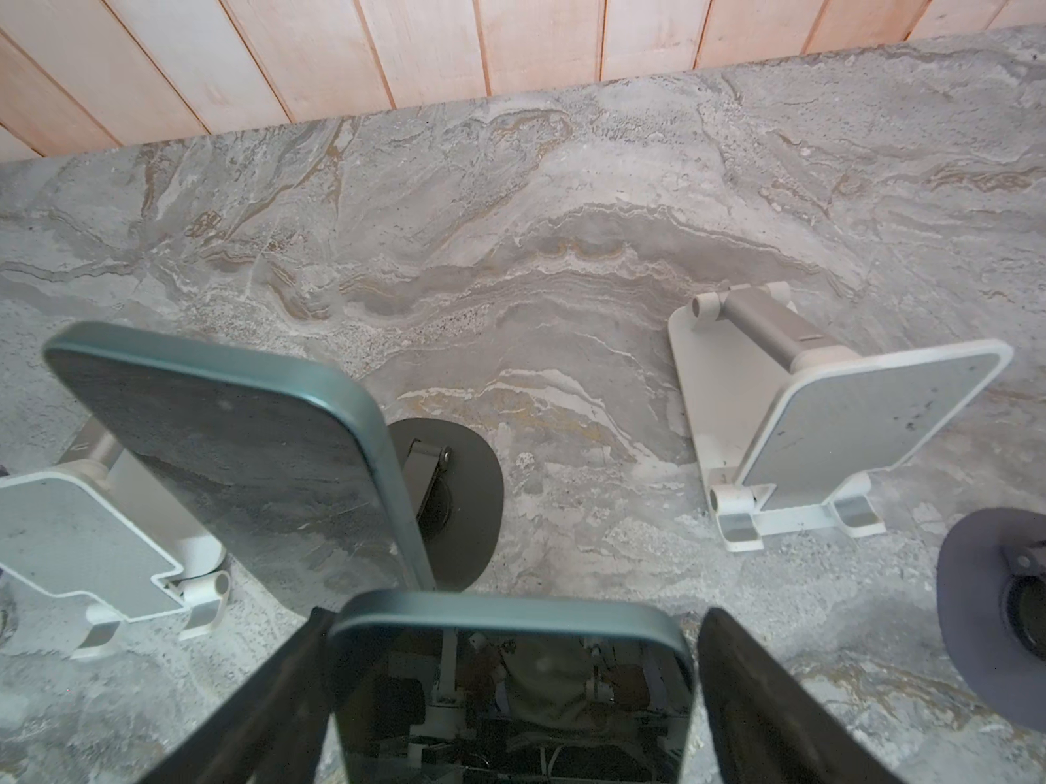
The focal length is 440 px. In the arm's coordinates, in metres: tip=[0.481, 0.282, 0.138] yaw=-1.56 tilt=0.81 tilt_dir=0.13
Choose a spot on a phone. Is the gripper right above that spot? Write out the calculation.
Phone: pixel (510, 706)
Where the gripper would land: (512, 634)
Error right in the picture ≈ 0.001 m
Error up in the picture ≈ -0.011 m
Picture right, in the arm's axes = (cos(yaw), sin(yaw)) = (cos(-1.56), sin(-1.56)) = (0.011, -1.000)
Picture up, in the arm's axes = (-sin(yaw), cos(yaw)) = (1.000, 0.011)
Move = error right * picture right + error up * picture up = 0.001 * (0.011, -1.000) + (-0.011) * (1.000, 0.011) = (-0.011, -0.001) m
Goal = tip + move = (0.481, 0.282) + (-0.011, -0.001) = (0.470, 0.281) m
Length of the move = sqrt((-0.011)^2 + (-0.001)^2) = 0.011 m
Lined up (within 0.02 m)? 0.011 < 0.02, so yes
